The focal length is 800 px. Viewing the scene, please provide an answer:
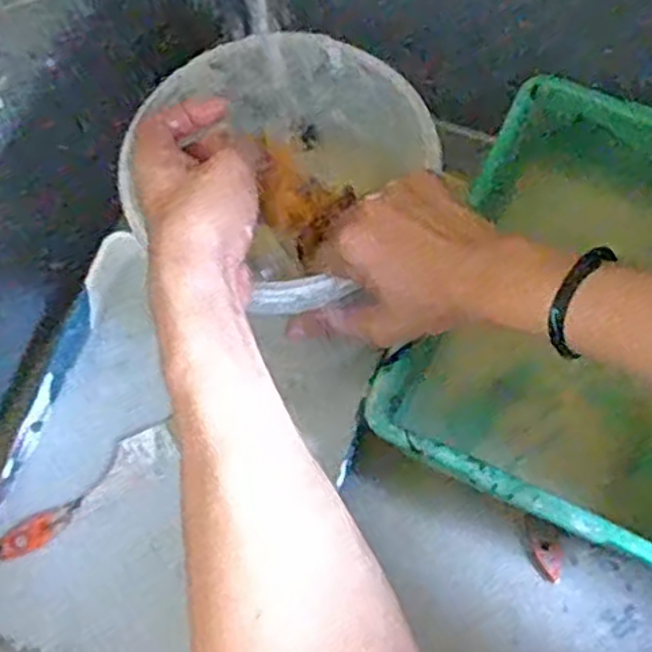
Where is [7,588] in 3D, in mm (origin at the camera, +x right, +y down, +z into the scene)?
(-255, 217, 690)

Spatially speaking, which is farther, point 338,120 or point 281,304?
point 338,120

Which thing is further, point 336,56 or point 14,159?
point 14,159

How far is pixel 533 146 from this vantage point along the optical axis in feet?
2.545

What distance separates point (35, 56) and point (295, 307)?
0.376 metres

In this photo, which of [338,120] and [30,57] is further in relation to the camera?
[30,57]

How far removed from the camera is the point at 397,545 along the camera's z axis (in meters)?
0.699

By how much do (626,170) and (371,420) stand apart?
366mm

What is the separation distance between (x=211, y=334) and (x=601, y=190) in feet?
1.738

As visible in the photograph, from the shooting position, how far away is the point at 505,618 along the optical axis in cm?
67.1

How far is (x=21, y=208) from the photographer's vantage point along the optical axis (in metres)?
0.729

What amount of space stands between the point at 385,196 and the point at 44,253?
0.390 metres

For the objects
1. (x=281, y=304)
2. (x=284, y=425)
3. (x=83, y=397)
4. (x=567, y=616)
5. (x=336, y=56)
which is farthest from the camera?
(x=83, y=397)

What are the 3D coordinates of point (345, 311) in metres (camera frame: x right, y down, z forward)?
(0.015, -0.008, 0.499)

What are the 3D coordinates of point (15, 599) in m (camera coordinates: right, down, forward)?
(-0.247, 0.224, 0.686)

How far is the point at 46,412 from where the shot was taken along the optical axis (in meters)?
0.747

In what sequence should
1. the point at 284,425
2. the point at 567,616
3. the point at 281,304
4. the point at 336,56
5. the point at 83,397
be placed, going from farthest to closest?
1. the point at 83,397
2. the point at 567,616
3. the point at 336,56
4. the point at 281,304
5. the point at 284,425

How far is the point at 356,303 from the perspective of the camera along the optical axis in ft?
1.629

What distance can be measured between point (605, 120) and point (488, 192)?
137 millimetres

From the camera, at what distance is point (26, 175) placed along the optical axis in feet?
2.382

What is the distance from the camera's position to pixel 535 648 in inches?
25.91

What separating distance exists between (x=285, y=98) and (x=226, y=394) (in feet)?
1.107

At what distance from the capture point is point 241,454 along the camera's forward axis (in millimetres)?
341
